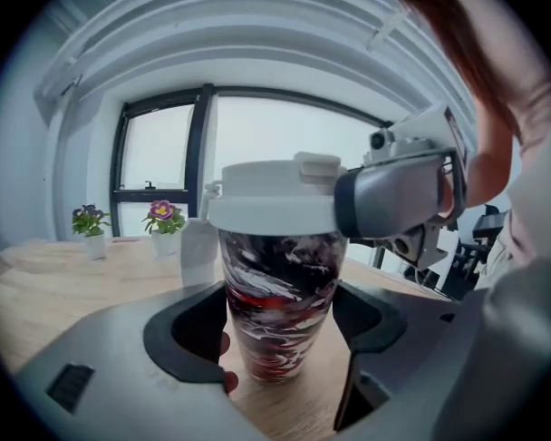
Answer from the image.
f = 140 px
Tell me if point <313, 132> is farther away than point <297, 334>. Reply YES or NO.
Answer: YES
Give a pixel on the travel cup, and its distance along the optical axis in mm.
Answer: <277, 304>, 72 mm
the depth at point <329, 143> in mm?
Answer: 991 mm
